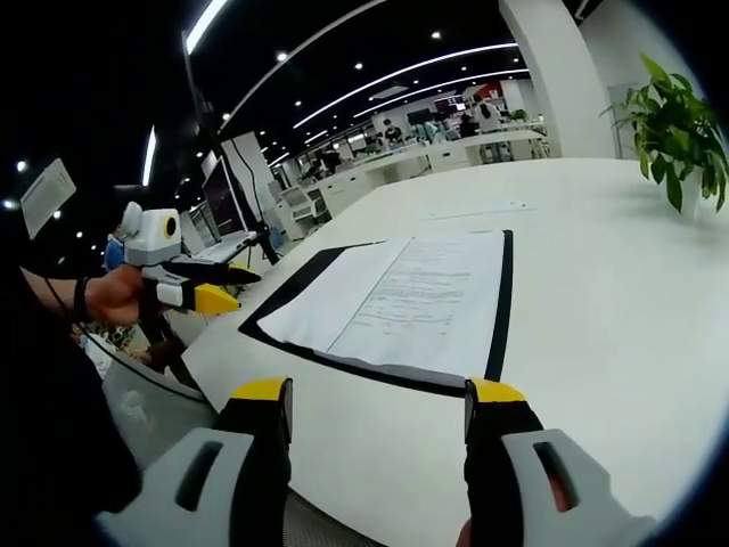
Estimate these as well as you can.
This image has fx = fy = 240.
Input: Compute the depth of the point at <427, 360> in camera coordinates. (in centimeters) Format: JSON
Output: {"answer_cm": 21.7}
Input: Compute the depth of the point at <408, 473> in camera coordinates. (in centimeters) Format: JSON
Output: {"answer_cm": 14.2}
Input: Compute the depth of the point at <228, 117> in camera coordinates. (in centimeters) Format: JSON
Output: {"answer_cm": 285.4}
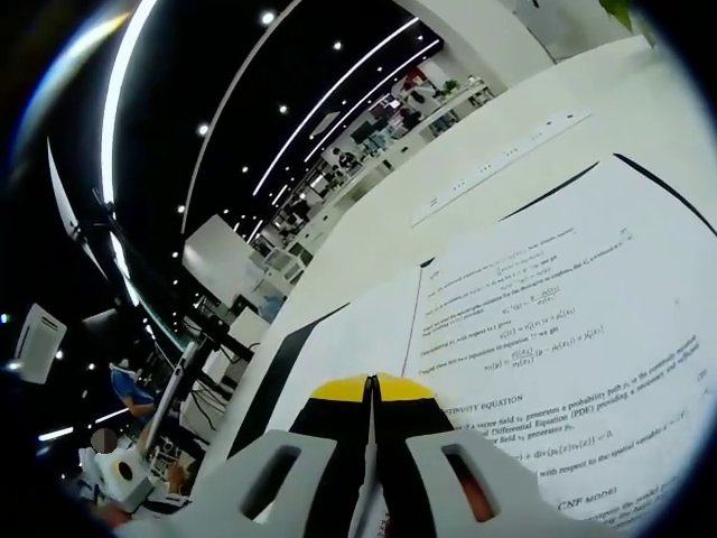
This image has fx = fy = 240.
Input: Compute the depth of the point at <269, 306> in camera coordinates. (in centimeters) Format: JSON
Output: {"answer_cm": 372.2}
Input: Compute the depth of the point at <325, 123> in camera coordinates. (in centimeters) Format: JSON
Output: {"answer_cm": 507.0}
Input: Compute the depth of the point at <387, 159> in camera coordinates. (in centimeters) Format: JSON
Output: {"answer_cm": 202.4}
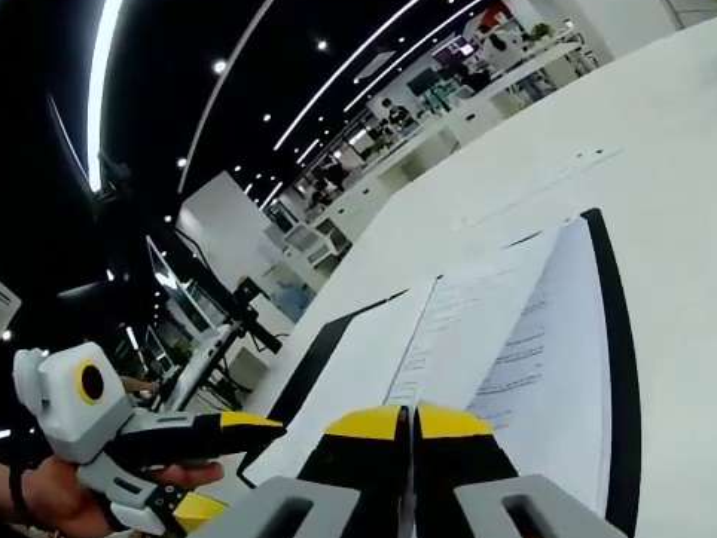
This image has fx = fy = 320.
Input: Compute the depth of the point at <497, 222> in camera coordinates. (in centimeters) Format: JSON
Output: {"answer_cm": 37.6}
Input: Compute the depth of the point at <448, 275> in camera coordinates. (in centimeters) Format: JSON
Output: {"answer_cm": 35.8}
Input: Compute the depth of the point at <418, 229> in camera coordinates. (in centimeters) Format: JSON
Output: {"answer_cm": 60.4}
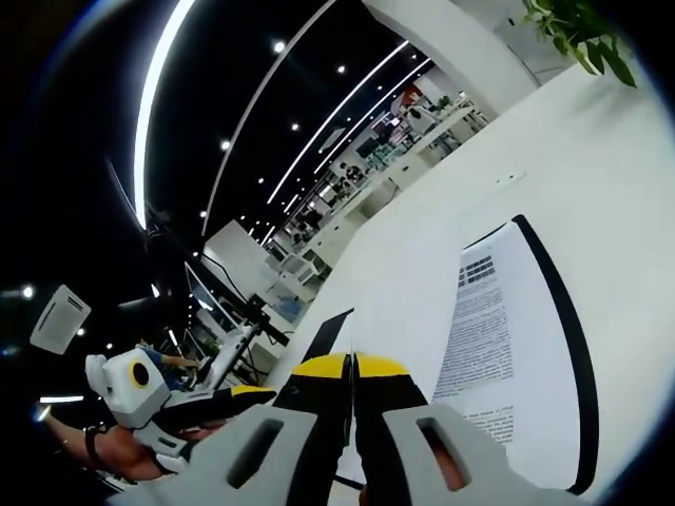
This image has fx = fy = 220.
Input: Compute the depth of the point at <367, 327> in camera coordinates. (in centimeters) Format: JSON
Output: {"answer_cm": 35.6}
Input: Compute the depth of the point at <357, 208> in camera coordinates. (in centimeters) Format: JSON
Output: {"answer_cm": 301.9}
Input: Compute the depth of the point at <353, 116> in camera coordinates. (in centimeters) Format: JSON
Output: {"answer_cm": 539.3}
